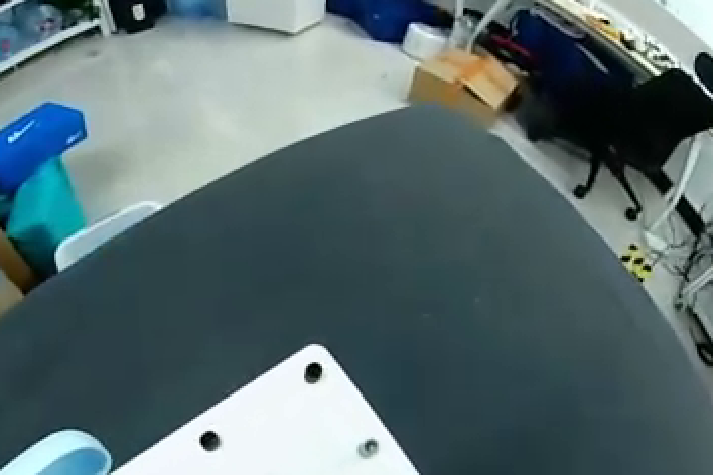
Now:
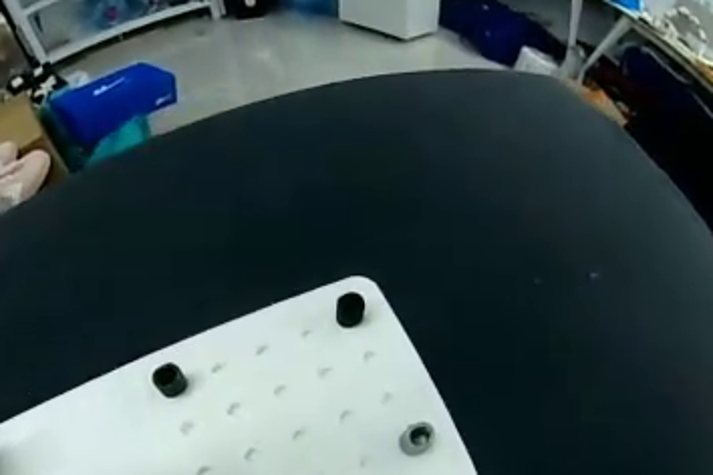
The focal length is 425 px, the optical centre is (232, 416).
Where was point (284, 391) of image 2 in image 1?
[284, 435]
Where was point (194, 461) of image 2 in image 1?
out of view
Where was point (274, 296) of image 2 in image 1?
[258, 368]
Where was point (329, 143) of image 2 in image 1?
[272, 228]
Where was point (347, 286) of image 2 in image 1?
[308, 356]
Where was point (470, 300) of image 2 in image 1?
[390, 346]
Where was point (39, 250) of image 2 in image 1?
[61, 348]
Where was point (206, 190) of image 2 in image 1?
[188, 284]
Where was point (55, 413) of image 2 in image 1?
out of view
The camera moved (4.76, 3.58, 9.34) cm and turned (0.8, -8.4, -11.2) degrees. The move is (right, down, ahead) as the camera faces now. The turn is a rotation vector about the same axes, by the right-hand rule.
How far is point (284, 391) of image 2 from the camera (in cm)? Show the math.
Same point in image 1: (284, 435)
Lens distortion: small
Corrected for the turn = (284, 435) rotated by (-0.8, 8.4, 11.2) degrees = (343, 458)
Shift in y = 458 - 391 = 67 px
Pixels from centre = 458 - 416 = 42 px
Depth = (focal length · move down - pixels from centre · move ahead) / shift = (425 · 3.58 - 42 · 9.34) / 67 = (1521.5 - 392.28) / 67 = 1129.22 / 67 = 16.9 cm
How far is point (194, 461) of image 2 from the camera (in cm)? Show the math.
Same point in image 1: out of view, so can't triangulate
Depth by eye ≈ 16.6 cm
